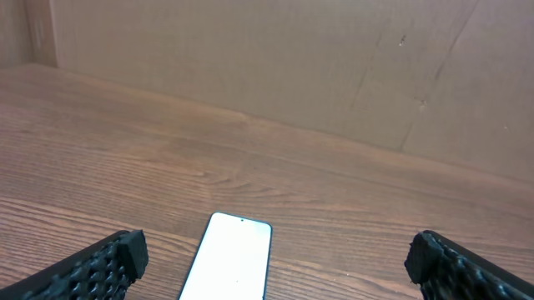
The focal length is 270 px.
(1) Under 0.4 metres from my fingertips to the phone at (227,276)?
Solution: Yes.
